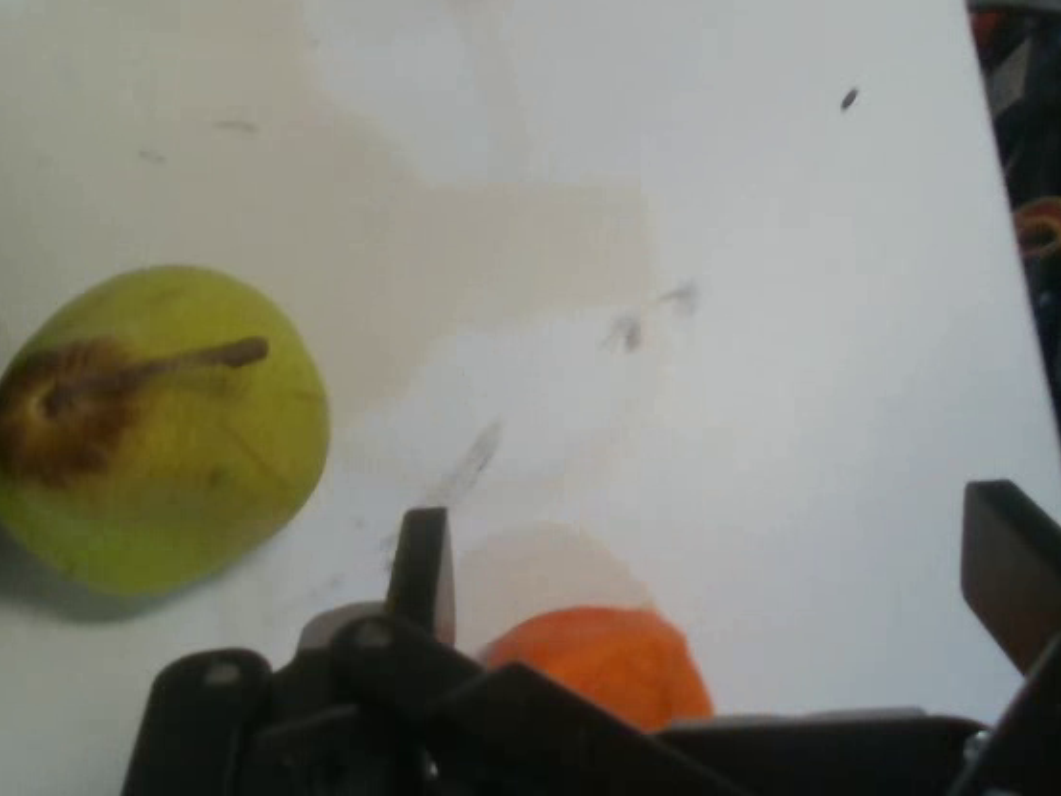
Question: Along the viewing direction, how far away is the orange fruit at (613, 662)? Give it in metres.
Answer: 0.266 m.

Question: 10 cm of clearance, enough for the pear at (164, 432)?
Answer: Yes.

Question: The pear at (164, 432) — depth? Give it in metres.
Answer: 0.236 m.

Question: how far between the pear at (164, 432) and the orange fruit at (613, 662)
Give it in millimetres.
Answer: 113 mm.

